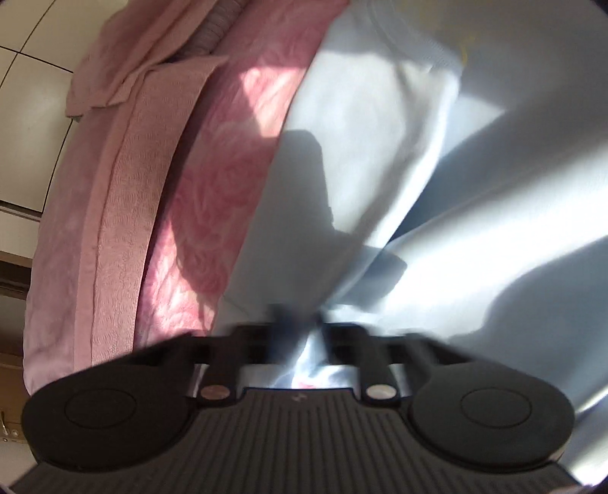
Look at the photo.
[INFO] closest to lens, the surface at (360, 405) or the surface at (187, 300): The surface at (360, 405).
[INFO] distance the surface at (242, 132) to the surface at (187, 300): 0.190 m.
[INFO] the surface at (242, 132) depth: 0.283 m.
